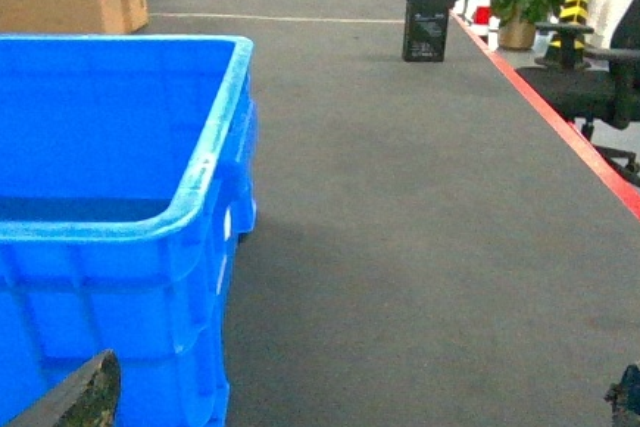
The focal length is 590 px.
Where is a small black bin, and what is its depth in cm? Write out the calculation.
Location: (428, 22)
Edge pixels: (405, 21), (447, 24)
Apparent size = √((447 - 405)² + (24 - 21)²) = 42 px
Real size ≈ 7.9 cm
Distance = focal length × real size / apparent size = 590 × 7.9 / 42 = 111.0 cm
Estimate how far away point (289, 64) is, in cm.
110.6
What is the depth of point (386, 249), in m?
0.548
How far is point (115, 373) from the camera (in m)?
0.095
